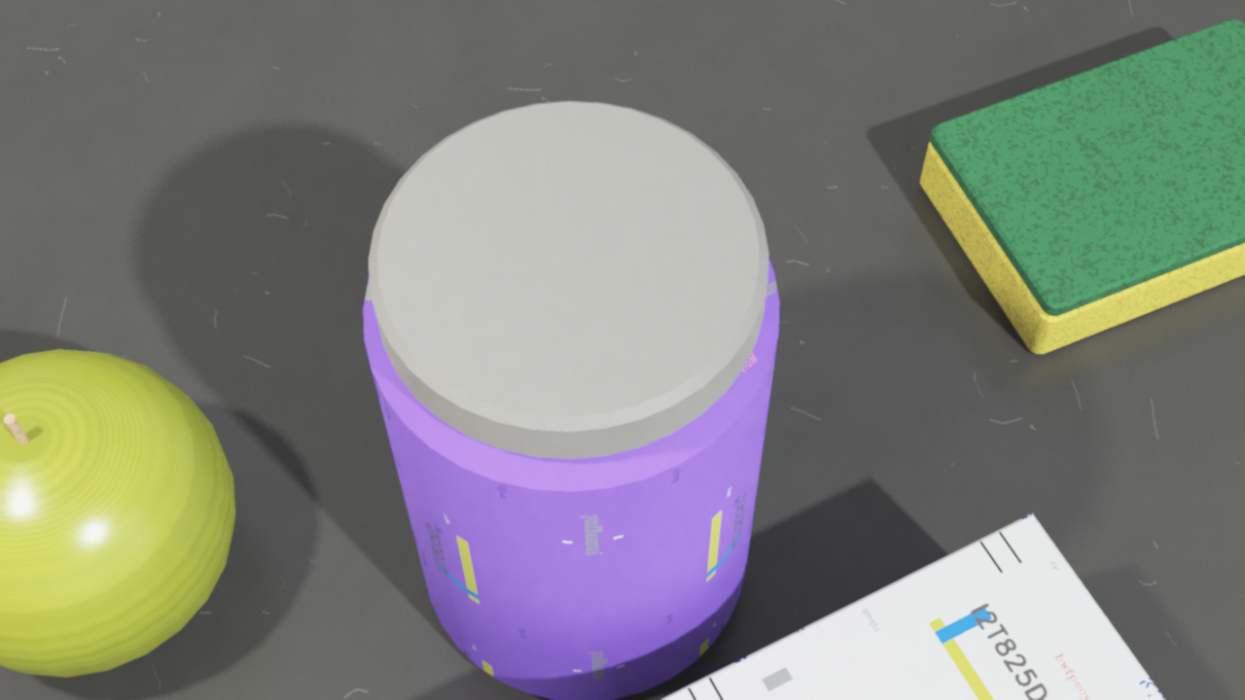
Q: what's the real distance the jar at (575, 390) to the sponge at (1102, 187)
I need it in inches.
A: 9.2 in
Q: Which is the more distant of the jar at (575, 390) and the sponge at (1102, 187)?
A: The sponge
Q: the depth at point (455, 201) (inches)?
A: 13.5 in
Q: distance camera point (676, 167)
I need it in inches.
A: 13.7 in
